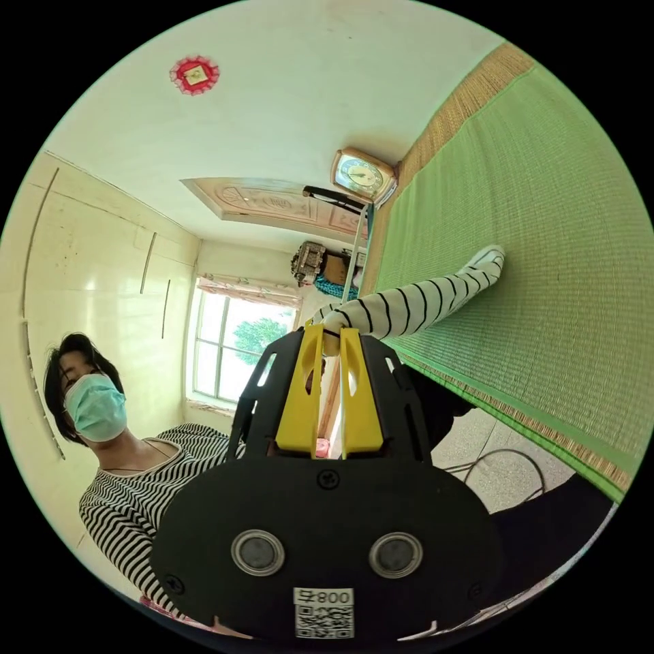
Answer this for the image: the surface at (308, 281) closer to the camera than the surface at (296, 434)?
Nope.
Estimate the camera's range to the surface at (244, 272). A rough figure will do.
10 ft.
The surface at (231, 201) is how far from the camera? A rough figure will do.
5 ft.
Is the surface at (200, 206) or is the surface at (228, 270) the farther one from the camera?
The surface at (228, 270).
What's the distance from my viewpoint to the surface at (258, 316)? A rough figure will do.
11 ft.
